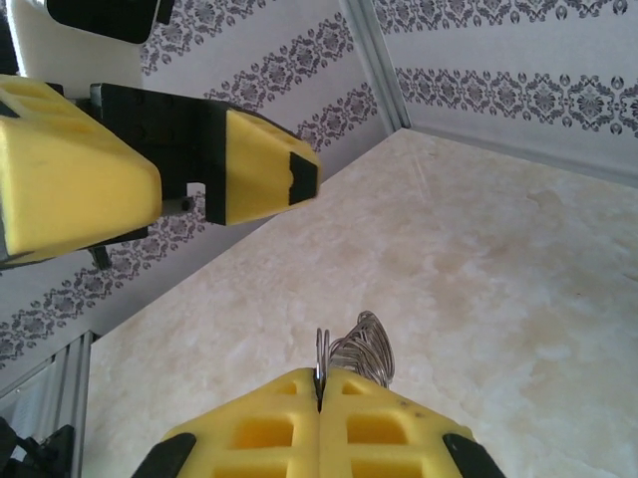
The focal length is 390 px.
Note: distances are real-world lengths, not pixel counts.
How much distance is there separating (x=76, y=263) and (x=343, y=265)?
18.17 inches

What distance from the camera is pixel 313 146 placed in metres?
0.776

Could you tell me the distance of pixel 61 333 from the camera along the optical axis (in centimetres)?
69.5

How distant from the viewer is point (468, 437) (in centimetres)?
6.3

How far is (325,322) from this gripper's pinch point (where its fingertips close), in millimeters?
394

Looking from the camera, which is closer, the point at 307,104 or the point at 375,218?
the point at 375,218

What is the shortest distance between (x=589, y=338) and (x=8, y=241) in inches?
15.72

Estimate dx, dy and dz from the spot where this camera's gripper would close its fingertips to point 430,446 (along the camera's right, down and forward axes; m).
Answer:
(0.016, -0.004, -0.033)

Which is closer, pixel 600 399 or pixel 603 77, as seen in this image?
pixel 600 399

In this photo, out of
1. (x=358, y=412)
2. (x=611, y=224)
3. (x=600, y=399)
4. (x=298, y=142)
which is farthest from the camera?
(x=611, y=224)

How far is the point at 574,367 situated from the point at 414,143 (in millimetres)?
486

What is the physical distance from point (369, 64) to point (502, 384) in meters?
0.625

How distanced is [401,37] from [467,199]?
33.2 cm

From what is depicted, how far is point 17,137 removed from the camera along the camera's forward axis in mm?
90

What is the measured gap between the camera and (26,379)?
0.676 meters

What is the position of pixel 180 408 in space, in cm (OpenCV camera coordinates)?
(-16.9, 20.3, 47.7)

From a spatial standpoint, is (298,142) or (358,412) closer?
(358,412)

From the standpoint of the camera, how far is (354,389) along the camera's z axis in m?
0.081

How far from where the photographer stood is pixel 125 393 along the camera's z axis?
54.1cm

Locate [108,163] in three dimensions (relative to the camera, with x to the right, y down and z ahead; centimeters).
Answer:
(-5.2, -2.0, 9.6)

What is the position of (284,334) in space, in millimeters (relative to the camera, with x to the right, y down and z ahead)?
(-44, 115, 498)

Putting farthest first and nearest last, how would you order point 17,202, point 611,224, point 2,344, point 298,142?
point 2,344 > point 611,224 > point 298,142 > point 17,202

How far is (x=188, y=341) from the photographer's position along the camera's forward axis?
0.569 m

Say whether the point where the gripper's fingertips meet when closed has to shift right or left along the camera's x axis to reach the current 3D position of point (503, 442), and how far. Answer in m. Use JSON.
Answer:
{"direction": "right", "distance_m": 0.144}

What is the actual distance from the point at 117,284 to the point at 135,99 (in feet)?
2.047

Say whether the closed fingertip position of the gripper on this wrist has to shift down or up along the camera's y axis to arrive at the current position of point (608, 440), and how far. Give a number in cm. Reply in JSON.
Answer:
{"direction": "down", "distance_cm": 10.6}

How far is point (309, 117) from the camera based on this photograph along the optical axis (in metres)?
0.748
